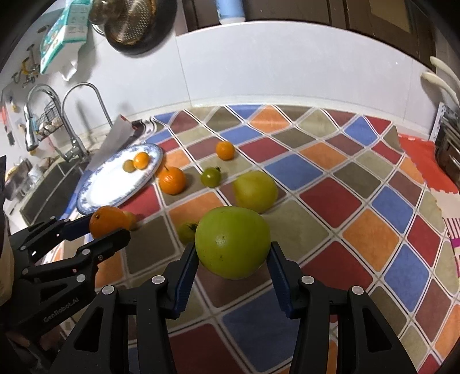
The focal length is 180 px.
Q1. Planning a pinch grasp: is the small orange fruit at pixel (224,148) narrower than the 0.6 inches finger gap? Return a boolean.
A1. false

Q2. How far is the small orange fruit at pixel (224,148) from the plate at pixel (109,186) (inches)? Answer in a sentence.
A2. As the crow flies, the small orange fruit at pixel (224,148) to the plate at pixel (109,186) is 9.6 inches.

